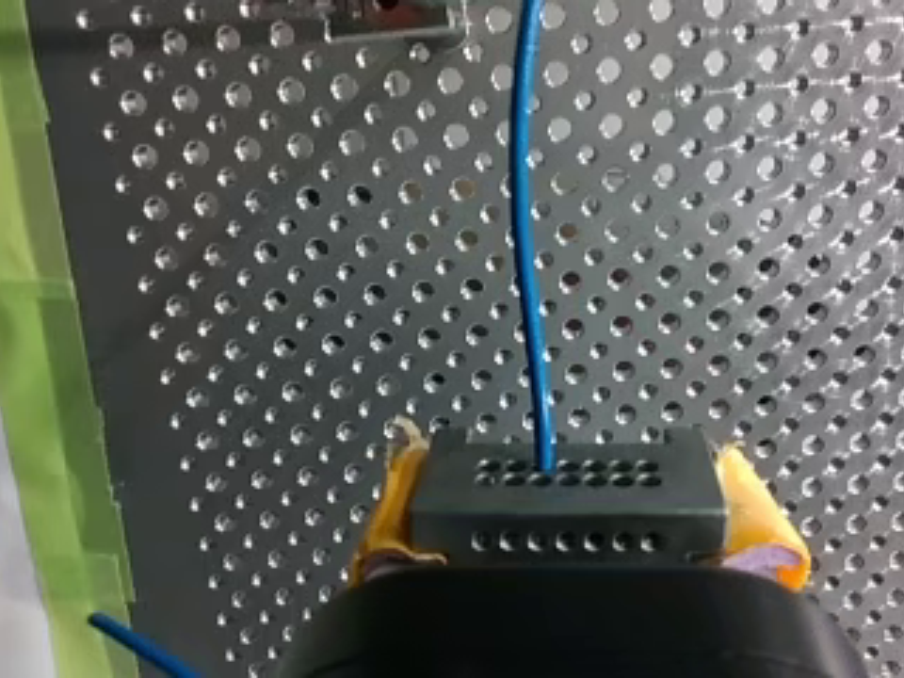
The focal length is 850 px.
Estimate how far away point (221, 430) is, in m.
0.366
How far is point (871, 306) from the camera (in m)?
0.354
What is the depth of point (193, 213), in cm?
33.6
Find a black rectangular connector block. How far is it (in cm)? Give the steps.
Position in the image: (628, 507)
Edge pixels: (413, 497), (721, 497)
Apparent size = 721 − 413 = 308 px
Real size ≈ 4.3 cm
Depth = focal length × real size / apparent size = 850 × 4.3 / 308 = 11.9 cm
